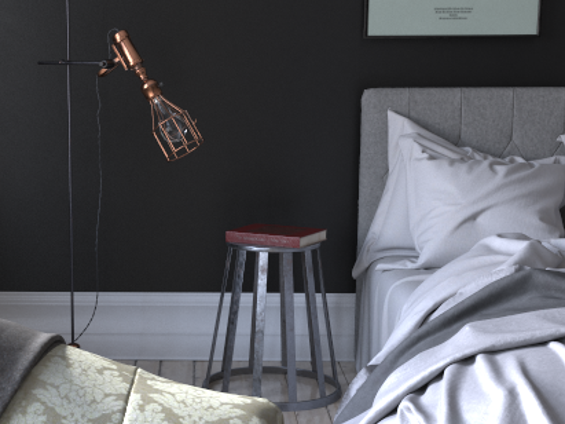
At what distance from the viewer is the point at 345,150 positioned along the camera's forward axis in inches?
229

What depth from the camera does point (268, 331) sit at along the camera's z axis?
589 cm

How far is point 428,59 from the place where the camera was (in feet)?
19.0

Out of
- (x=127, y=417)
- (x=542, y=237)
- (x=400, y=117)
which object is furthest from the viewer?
(x=400, y=117)

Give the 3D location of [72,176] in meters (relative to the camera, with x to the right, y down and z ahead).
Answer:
(-1.00, -0.17, 5.74)

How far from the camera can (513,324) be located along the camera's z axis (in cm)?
365

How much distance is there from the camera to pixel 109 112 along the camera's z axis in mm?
5712

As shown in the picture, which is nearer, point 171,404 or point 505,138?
point 171,404

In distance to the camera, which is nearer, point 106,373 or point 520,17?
point 106,373

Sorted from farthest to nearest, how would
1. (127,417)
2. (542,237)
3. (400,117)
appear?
1. (400,117)
2. (542,237)
3. (127,417)

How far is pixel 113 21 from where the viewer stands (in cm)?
566

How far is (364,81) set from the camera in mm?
5777

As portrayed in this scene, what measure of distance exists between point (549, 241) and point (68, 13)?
2141 millimetres

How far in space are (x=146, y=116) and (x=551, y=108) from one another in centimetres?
183

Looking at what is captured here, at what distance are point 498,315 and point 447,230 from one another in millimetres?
1365

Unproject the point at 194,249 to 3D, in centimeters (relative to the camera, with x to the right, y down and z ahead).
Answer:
(-42, 18, 583)

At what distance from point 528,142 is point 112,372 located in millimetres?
4057

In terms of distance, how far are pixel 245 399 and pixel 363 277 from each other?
3855 mm

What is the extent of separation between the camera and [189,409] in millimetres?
1856

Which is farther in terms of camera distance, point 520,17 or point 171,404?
point 520,17

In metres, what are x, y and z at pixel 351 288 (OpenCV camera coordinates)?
(0.32, 0.37, 5.91)

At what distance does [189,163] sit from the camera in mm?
5772

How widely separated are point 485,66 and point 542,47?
0.26 meters
